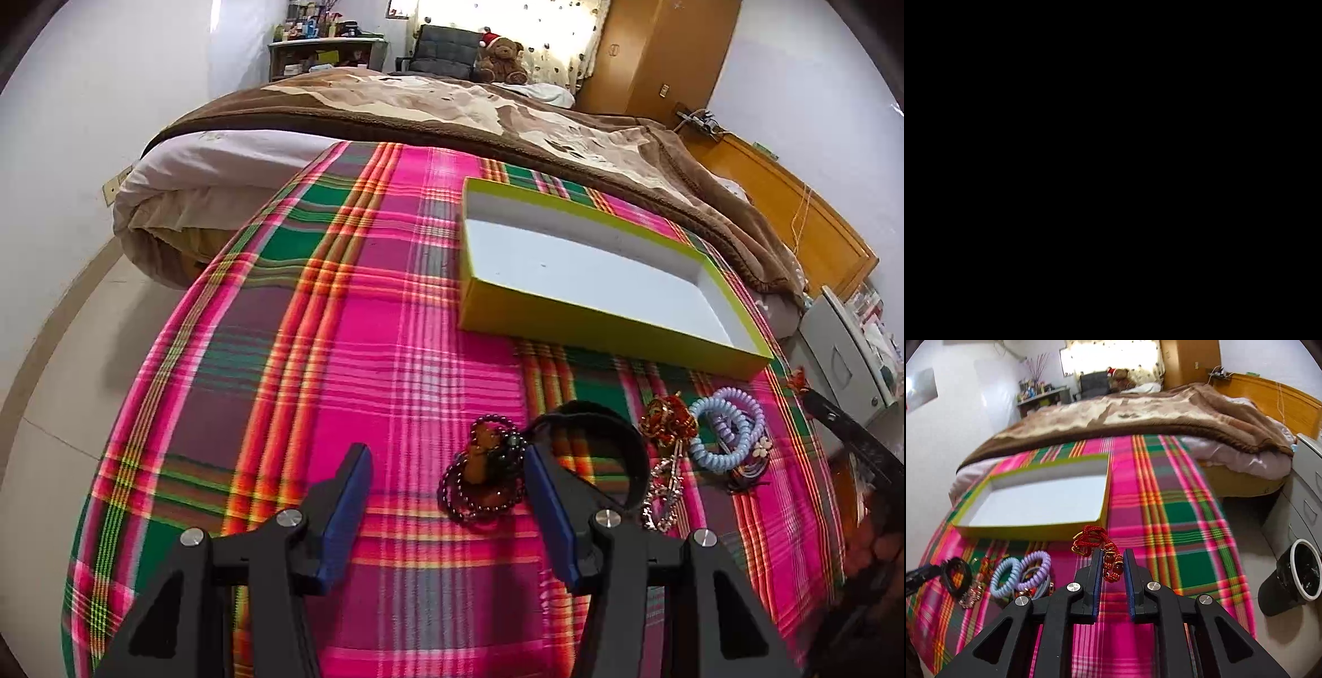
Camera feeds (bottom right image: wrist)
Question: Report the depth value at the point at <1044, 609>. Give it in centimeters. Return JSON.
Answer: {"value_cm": 6.1}

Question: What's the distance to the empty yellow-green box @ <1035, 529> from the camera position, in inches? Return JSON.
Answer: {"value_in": 6.8}

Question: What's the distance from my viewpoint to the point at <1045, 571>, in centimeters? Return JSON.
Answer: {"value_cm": 14.0}

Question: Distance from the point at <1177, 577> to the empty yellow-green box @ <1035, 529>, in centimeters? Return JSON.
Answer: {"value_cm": 15.5}

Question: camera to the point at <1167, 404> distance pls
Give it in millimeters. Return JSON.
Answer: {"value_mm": 1036}

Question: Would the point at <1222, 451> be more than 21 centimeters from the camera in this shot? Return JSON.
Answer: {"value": true}

